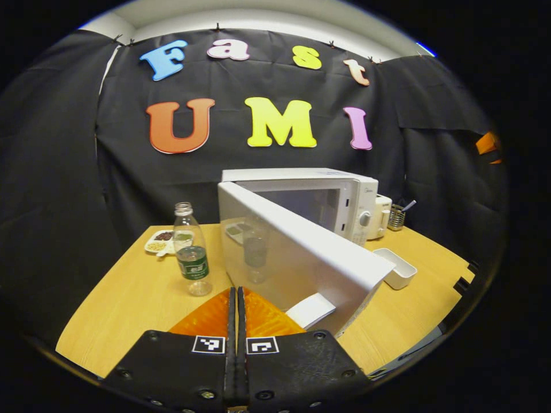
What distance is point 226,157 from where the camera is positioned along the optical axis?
743mm

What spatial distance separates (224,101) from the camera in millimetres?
682

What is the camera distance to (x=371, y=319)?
0.25 meters

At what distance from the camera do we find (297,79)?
2.487 ft

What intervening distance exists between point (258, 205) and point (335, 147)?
0.83 meters

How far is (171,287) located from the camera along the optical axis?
0.32m

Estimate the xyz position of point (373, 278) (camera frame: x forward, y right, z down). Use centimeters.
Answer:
(8.9, 6.0, 4.6)

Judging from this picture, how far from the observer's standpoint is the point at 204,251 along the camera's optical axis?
12.06 inches

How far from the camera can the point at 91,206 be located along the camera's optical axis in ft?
1.51

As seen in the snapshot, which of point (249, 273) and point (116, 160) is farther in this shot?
point (116, 160)

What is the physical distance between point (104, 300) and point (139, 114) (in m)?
0.81

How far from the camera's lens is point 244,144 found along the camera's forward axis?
760 millimetres

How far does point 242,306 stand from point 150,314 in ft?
0.92

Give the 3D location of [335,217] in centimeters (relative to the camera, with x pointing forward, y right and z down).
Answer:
(47.4, 16.2, 3.3)

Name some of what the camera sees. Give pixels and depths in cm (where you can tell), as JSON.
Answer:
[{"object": "wooden table", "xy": [135, 298], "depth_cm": 25.0}, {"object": "white microwave", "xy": [304, 186], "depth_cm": 39.7}, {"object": "sectioned snack tray", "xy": [162, 240], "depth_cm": 50.2}, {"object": "clear plastic bottle", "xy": [191, 258]}]

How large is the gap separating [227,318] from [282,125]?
2.876 ft

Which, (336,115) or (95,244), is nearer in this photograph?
(95,244)

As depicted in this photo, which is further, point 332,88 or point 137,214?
point 332,88
